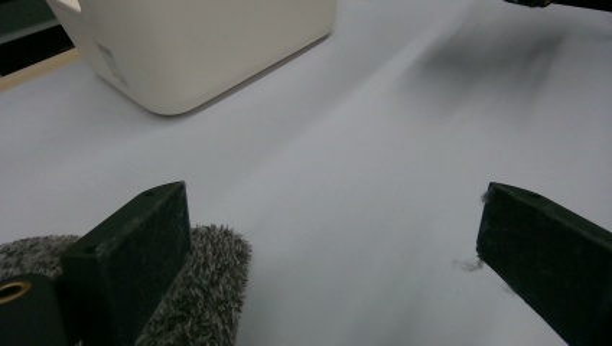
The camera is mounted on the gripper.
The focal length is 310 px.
<question>Report the depth value at the spot at (101, 56). Tell me briefly.</question>
<answer>Approximately 25.8 cm.</answer>
<question>If I'm looking through this camera, how far away is the spot at (26, 103)? Tell me briefly.</question>
<answer>31.1 cm from the camera.</answer>
<question>Based on this photo, what's the distance between the spot at (101, 56) and the spot at (26, 103)? Tell me briefly.</question>
<answer>Close to 12.5 cm.</answer>
<question>How far is the spot at (254, 317) located from the spot at (263, 291)? Answer in a sentence.</question>
<answer>My estimate is 1.4 cm.</answer>
